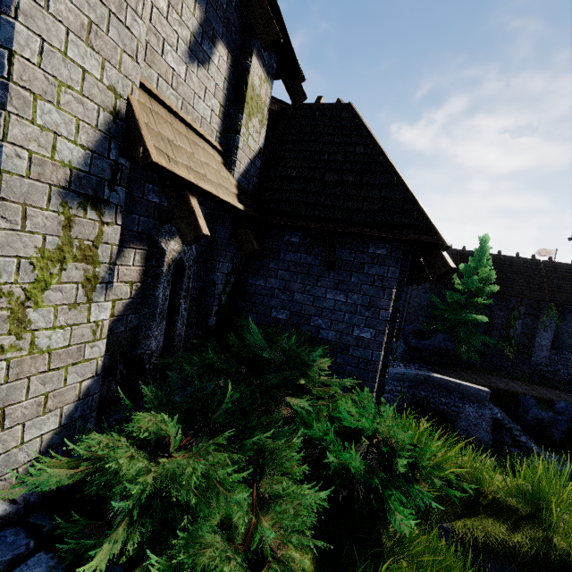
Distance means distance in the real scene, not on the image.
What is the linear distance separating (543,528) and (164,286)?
6423mm

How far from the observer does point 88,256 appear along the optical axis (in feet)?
8.27

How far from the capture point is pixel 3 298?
1.99 metres

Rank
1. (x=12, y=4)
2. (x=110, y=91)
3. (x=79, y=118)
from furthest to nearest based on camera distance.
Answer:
(x=110, y=91) > (x=79, y=118) > (x=12, y=4)

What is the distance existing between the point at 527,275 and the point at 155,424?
28.3m

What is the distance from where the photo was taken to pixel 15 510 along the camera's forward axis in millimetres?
2150

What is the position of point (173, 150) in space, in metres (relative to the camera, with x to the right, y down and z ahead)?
(-1.19, -1.44, 3.04)

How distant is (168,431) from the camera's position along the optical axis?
2516mm

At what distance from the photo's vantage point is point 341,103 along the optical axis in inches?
260

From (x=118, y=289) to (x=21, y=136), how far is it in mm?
1594

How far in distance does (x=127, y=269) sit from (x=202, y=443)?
6.58ft

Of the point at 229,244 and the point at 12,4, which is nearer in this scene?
the point at 12,4

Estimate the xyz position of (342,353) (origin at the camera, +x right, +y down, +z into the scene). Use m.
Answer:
(1.03, 1.23, 5.20)

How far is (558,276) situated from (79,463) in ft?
98.2

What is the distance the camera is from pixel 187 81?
3.54 metres

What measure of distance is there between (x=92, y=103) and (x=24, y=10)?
1.89 feet

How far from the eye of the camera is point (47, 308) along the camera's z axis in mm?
2275

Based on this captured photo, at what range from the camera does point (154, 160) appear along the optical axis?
2.53 metres

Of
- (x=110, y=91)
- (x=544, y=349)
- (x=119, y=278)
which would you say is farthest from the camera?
(x=544, y=349)

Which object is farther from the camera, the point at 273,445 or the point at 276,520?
the point at 273,445

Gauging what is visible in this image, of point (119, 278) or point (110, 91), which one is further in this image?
point (119, 278)

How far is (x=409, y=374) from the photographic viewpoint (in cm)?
1569

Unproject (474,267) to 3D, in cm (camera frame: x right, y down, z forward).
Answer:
(1342, -131, 2041)
